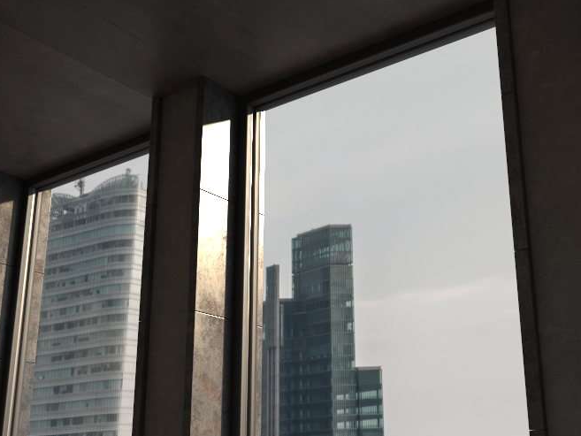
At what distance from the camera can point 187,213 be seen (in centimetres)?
381

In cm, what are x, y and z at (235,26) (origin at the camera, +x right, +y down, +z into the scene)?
(-24, -86, 354)

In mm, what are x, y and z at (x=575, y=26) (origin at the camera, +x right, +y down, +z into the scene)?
(1011, -681, 2786)

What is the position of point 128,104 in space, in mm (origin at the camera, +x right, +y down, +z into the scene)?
(-870, -607, 4253)

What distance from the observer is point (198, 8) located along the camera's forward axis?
11.2 feet

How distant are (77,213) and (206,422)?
1.92m

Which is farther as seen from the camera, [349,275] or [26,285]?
[26,285]

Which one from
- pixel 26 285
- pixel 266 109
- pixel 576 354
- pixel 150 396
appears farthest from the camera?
pixel 26 285

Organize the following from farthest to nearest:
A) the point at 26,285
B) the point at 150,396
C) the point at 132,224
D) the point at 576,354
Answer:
1. the point at 26,285
2. the point at 132,224
3. the point at 150,396
4. the point at 576,354

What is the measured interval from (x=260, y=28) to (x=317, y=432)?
181cm

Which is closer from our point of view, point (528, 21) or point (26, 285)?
point (528, 21)

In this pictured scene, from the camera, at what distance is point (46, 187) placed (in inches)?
203

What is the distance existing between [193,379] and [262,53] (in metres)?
1.56

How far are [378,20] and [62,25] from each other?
4.61 feet

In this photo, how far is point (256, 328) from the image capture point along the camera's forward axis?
12.1 feet

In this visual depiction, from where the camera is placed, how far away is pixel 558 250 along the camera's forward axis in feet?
8.52

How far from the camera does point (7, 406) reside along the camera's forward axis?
4.74 meters

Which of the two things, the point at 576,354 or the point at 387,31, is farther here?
the point at 387,31

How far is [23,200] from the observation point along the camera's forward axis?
5.20 meters

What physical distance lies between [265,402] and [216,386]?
0.78 feet

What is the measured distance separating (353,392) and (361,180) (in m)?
0.95

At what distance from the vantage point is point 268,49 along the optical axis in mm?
3725

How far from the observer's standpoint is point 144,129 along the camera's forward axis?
454cm
